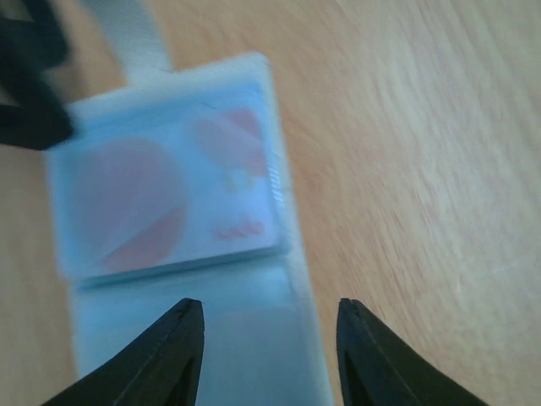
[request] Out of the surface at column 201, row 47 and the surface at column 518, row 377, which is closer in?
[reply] The surface at column 518, row 377
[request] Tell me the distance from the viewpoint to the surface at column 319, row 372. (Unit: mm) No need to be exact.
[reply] Approximately 128mm
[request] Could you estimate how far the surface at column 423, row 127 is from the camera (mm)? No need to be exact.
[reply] Approximately 128mm
